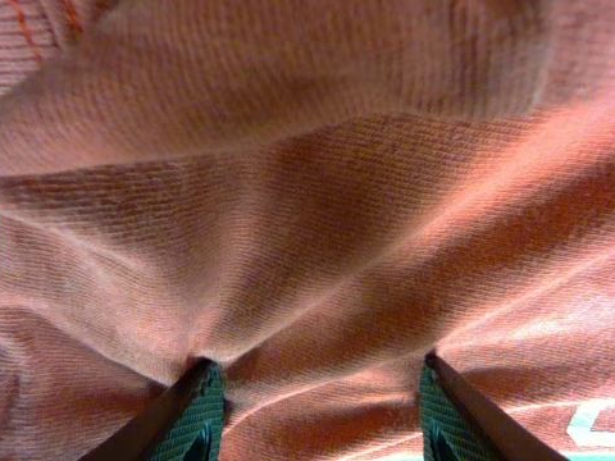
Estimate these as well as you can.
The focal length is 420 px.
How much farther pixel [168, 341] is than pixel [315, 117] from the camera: 2.6 cm.
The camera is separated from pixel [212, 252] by 7.9 cm.
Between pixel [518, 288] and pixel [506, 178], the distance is 2.3 cm.
